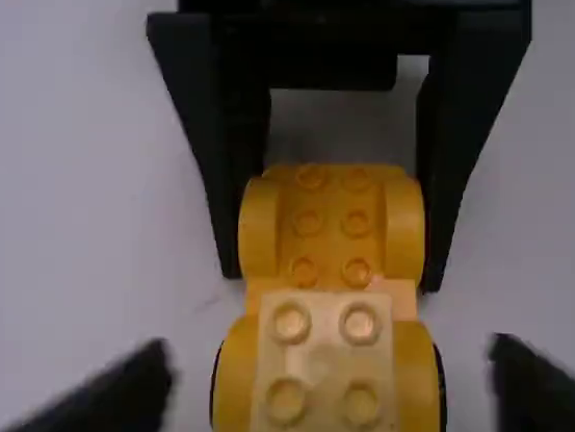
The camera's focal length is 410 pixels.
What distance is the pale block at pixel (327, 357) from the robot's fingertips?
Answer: That's about 0.4 cm.
